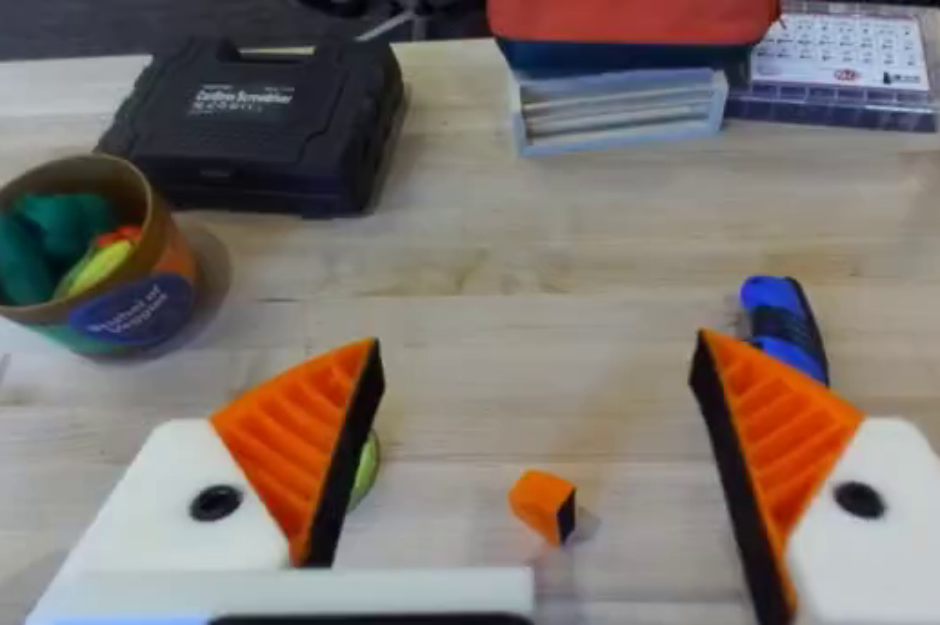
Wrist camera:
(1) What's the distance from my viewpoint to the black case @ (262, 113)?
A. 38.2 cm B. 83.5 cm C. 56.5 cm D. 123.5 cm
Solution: C
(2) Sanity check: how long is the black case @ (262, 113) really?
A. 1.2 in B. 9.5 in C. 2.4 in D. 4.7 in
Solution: B
